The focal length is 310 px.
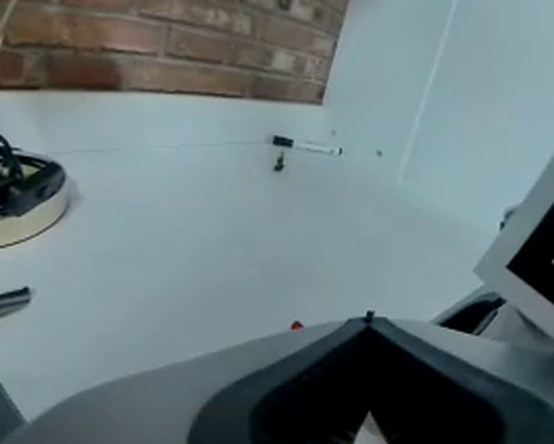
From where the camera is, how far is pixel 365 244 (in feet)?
1.15

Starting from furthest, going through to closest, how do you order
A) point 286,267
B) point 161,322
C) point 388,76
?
1. point 388,76
2. point 286,267
3. point 161,322

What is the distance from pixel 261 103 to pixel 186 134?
0.15 meters

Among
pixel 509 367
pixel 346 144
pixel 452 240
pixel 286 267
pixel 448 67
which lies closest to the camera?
pixel 509 367

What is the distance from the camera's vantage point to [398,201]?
1.585 ft

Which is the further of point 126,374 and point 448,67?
point 448,67

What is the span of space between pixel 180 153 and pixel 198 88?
0.15 meters

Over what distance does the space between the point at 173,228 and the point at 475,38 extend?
1.727 feet

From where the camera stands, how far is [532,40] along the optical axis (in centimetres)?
32.6

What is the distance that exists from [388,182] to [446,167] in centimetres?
11.2

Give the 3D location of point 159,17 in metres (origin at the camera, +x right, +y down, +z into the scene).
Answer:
(-0.203, -0.311, 0.441)

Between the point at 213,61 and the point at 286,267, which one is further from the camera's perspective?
the point at 213,61

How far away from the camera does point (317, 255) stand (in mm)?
320

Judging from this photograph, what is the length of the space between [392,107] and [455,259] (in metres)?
0.33

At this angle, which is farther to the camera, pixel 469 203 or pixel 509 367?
pixel 469 203

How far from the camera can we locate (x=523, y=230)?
0.06 metres

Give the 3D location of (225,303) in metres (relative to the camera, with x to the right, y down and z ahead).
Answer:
(-0.039, 0.062, 0.247)

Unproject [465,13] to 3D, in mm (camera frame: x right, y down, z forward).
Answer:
(305, -349, 389)

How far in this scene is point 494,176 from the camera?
435mm

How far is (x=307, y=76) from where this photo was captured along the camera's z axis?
0.68 meters

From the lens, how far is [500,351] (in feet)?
0.24

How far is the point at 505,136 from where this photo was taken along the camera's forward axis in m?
0.40

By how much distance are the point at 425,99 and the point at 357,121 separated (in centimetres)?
16.0
